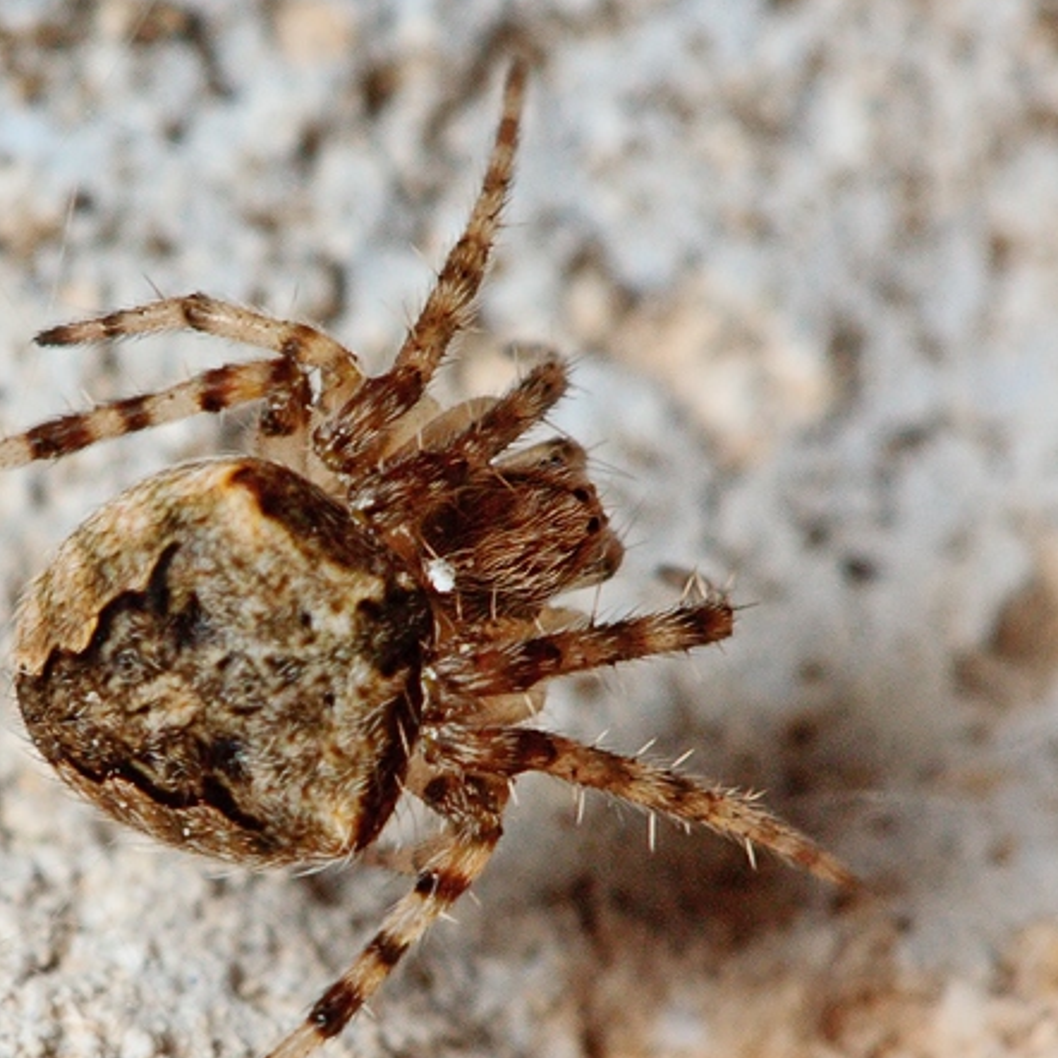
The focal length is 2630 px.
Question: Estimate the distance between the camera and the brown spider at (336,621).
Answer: approximately 1.5 inches

